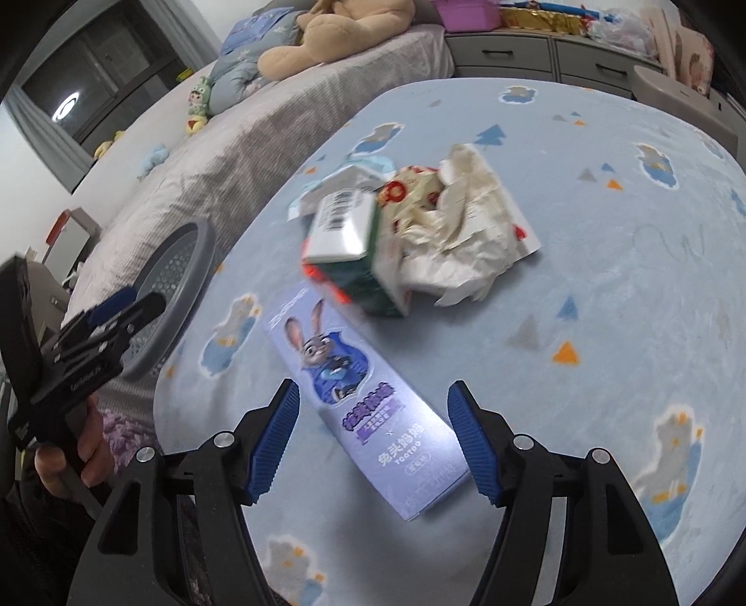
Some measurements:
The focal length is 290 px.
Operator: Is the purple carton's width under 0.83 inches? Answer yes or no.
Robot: no
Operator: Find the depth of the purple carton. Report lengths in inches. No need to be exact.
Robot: 5 inches
